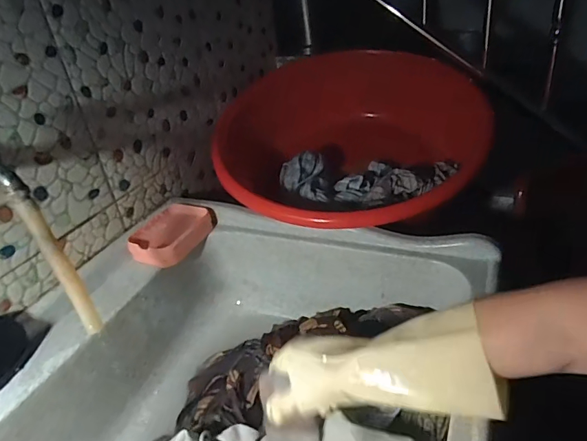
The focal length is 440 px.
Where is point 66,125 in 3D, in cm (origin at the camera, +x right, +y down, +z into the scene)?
(-29.9, -12.7, 61.2)

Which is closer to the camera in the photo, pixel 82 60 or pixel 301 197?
pixel 82 60

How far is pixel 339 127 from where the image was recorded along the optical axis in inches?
39.21

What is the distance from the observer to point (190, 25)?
80.4 centimetres

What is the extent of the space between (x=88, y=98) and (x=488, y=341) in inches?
23.29

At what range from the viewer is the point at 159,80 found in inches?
29.28

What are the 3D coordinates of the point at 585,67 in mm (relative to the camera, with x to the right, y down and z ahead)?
(896, -468, 1250)

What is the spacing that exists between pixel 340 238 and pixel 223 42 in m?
0.503

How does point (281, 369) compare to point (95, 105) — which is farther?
point (95, 105)

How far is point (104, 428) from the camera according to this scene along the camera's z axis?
0.615m

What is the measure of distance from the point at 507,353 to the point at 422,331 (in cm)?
7.8

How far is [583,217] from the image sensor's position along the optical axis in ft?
3.134

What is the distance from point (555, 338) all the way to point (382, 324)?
0.295 m

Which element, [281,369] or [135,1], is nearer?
[281,369]

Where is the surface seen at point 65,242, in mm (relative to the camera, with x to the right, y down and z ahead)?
(-311, 29, 640)

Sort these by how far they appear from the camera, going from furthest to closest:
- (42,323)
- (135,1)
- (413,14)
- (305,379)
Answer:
(413,14) > (135,1) > (42,323) > (305,379)

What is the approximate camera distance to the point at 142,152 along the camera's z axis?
0.736 meters

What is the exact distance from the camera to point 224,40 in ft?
2.966

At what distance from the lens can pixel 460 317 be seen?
1.308 ft

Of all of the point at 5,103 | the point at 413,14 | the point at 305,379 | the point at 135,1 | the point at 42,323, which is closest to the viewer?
the point at 305,379

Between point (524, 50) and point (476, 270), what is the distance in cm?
144.4

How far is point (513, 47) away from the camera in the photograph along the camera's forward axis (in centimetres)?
164.1

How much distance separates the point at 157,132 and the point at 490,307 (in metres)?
0.601
